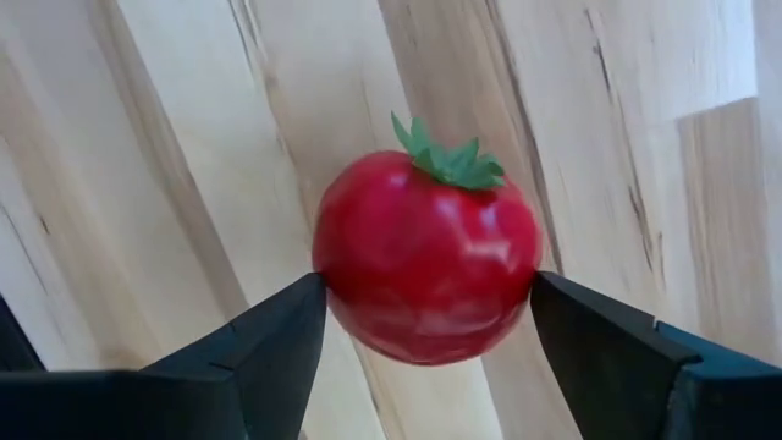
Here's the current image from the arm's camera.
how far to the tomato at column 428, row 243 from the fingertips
0.7 in.

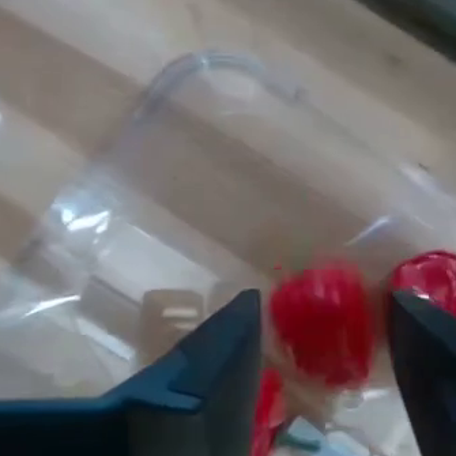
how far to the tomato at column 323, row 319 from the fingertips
1.1 in.

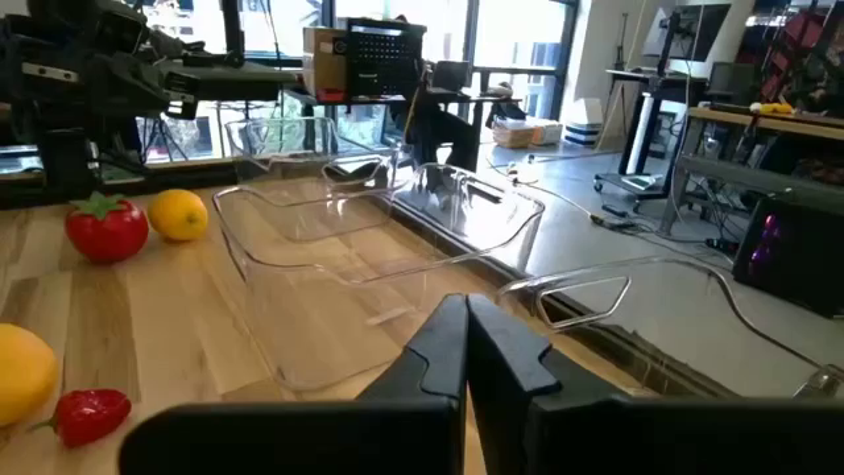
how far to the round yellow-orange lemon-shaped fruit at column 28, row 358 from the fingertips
11.8 in.

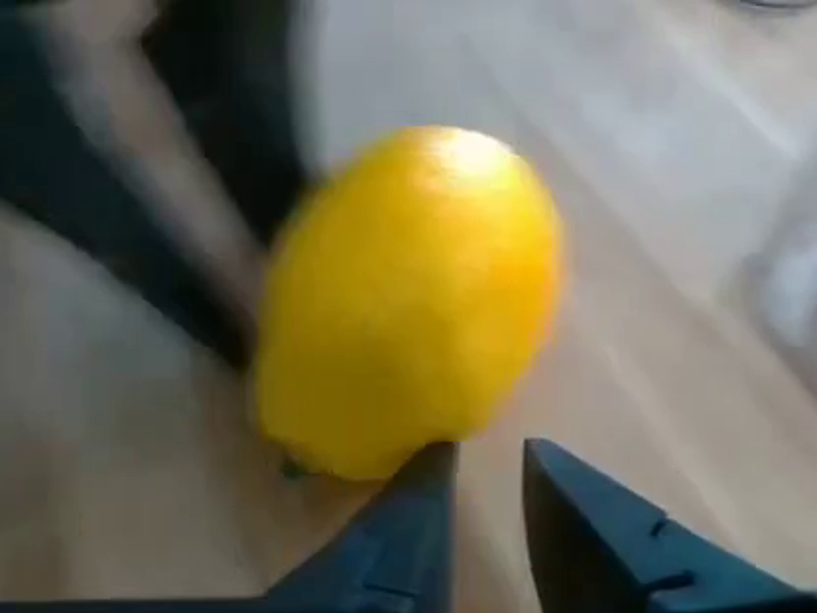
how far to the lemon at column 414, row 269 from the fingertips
1.4 in.

